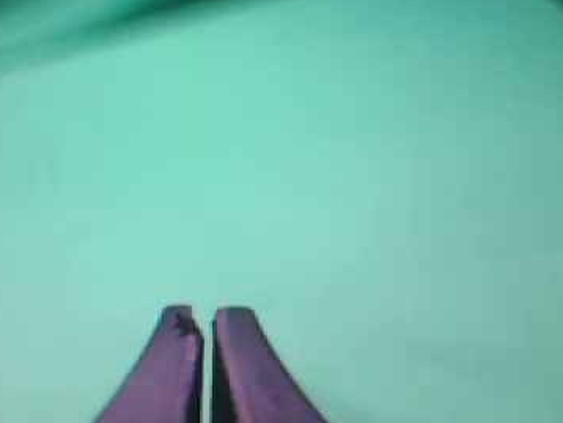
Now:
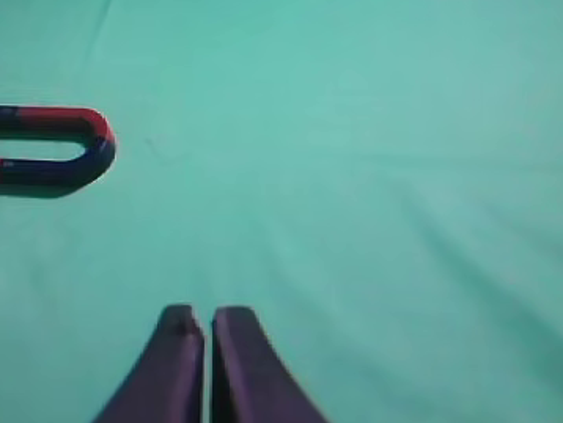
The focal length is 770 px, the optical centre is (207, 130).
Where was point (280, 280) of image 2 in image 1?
out of view
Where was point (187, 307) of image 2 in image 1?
on the gripper
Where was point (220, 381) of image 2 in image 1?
on the gripper
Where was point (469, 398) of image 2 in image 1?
out of view
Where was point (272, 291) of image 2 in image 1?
out of view
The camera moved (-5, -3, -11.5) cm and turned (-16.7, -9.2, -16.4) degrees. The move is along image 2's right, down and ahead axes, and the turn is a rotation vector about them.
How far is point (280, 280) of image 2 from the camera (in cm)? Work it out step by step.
Same point in image 1: out of view, so can't triangulate
Depth ~ 48.7 cm
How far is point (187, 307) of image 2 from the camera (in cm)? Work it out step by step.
Same point in image 1: it moves with the camera, so can't triangulate
Depth ~ 48.4 cm
